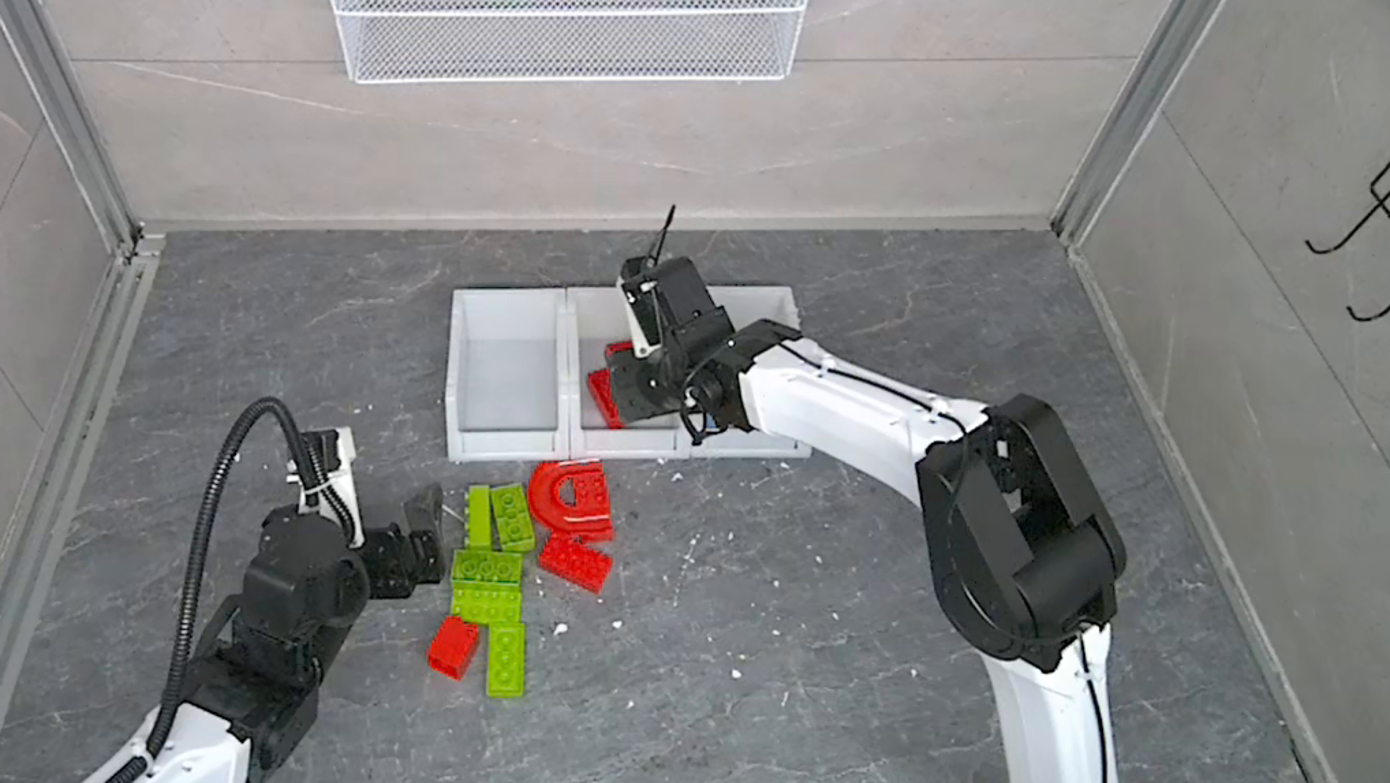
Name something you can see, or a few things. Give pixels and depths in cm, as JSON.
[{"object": "green brick", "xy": [471, 565], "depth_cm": 93.1}, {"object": "small red square brick", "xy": [449, 651], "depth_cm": 88.8}, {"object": "green brick", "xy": [508, 506], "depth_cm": 97.2}, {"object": "green brick", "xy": [478, 500], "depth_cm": 96.2}, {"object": "green studded brick", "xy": [477, 603], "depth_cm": 91.7}, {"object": "green brick", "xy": [505, 647], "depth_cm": 89.2}]
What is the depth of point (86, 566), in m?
0.949
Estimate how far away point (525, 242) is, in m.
1.223
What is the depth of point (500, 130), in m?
1.167
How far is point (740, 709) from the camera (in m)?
0.865
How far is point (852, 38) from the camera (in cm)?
105.5
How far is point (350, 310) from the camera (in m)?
1.152
